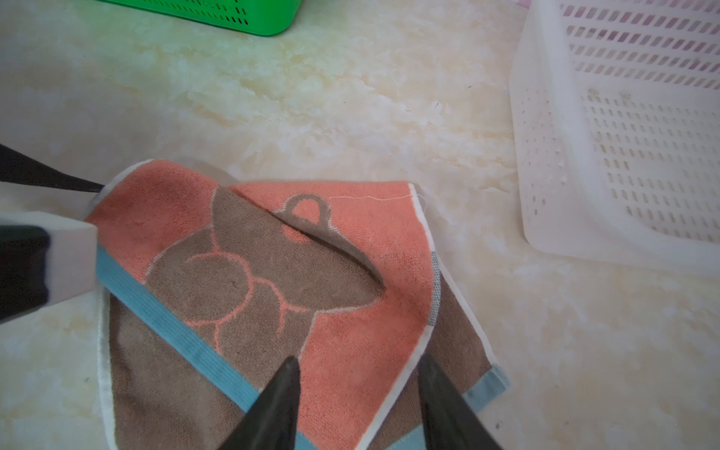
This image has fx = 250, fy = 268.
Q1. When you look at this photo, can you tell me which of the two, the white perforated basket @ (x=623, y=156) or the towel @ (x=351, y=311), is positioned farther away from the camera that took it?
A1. The white perforated basket

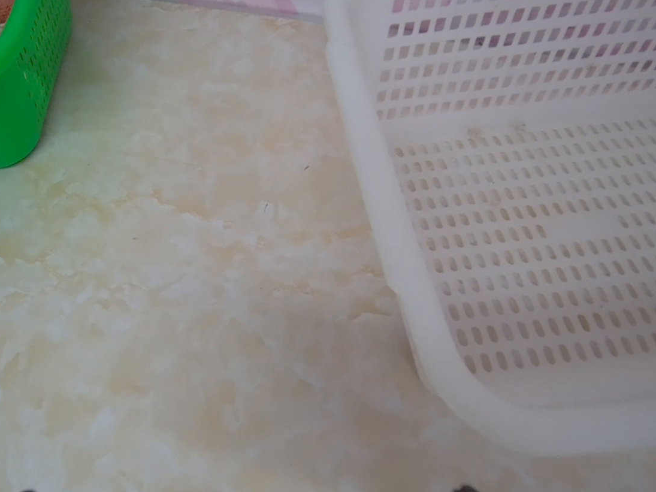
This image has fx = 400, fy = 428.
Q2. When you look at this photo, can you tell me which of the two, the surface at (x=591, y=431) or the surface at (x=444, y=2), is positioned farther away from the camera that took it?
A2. The surface at (x=444, y=2)

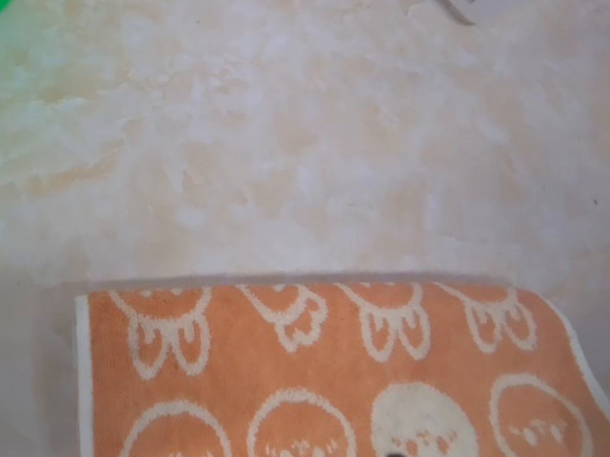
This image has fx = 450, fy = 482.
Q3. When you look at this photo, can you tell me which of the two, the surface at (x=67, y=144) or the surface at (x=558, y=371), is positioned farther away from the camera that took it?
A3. The surface at (x=558, y=371)

